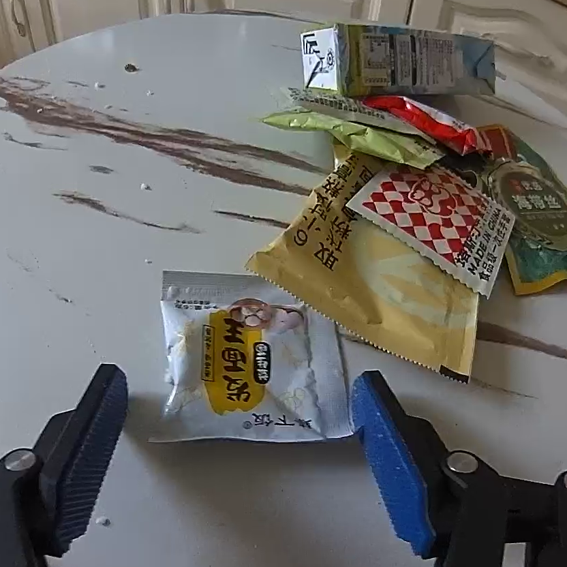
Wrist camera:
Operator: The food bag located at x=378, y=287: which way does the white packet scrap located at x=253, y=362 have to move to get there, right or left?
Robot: right
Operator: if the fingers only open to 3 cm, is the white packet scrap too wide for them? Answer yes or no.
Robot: yes
